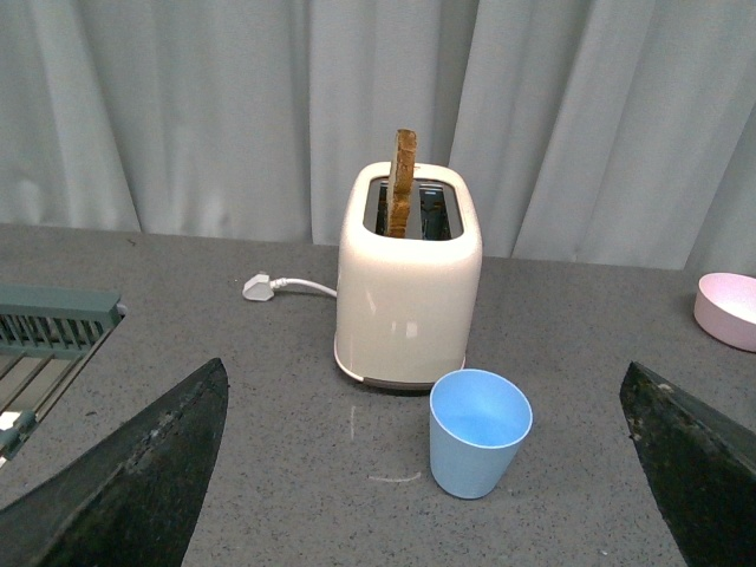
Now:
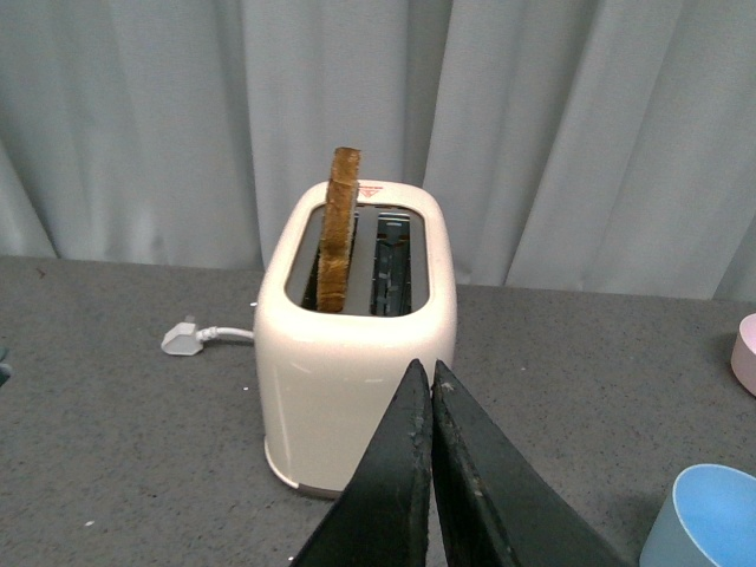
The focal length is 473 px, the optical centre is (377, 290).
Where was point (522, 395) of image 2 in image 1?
[527, 331]
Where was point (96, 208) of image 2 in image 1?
[177, 191]
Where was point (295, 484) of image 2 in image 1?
[361, 378]
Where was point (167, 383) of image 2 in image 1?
[249, 319]
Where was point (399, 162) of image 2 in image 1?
[429, 153]
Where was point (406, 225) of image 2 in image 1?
[440, 192]
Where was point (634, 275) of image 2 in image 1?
[619, 248]
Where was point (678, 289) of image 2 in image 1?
[655, 260]
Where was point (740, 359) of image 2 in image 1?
[699, 307]
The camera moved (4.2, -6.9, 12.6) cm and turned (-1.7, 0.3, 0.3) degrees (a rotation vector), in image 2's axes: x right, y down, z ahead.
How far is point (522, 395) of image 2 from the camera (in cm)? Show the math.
Same point in image 1: (527, 331)
Lens distortion: small
Corrected for the turn = (527, 331) rotated by (1.7, -0.3, -0.3) degrees = (524, 316)
Disparity in y = 316 - 395 = -79 px
Pixels from centre = 316 - 290 = 26 px
Depth = (focal length * move down - pixels from centre * move ahead) / disparity = (473 * (-6.9) - 26 * 12.6) / (-79) = (-3263.7 - 327.6) / (-79) = -3591.3 / (-79) = 45.5 cm
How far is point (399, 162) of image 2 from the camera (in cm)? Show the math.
Same point in image 1: (429, 153)
Lens distortion: small
Corrected for the turn = (429, 153) rotated by (1.7, -0.3, -0.3) degrees = (426, 137)
Disparity in x = 426 - 399 = 27 px
Pixels from centre = 426 - 377 = 49 px
Depth = (focal length * move right - pixels from centre * move ahead) / disparity = (473 * 4.2 - 49 * 12.6) / 27 = (1986.6 - 617.4) / 27 = 1369.2 / 27 = 50.7 cm
